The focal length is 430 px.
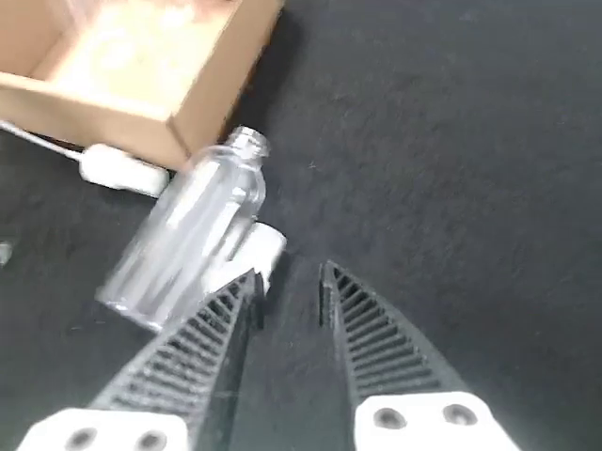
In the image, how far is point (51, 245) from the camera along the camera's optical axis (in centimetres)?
22.2

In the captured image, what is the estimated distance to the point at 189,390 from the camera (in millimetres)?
87

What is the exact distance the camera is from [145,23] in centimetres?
27.1

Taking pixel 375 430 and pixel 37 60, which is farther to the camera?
pixel 37 60

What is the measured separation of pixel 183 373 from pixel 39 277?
0.163 m

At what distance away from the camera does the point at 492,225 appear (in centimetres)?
20.3

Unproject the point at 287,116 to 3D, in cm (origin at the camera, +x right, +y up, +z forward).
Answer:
(-0.4, 5.9, 24.2)

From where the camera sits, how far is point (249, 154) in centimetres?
20.2

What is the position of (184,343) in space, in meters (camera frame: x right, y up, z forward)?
(-0.026, -0.029, 0.099)

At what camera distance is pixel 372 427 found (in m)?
0.074

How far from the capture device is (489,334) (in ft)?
0.600

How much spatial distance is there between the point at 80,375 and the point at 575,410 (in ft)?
0.685

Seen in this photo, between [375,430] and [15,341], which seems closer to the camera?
[375,430]

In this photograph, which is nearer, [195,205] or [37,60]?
[195,205]

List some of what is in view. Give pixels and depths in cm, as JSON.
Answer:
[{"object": "cardboard box", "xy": [180, 113], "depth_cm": 19.0}]

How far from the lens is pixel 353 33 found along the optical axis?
0.865 feet

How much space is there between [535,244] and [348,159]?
0.098 meters

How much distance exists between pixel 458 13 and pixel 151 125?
197 millimetres
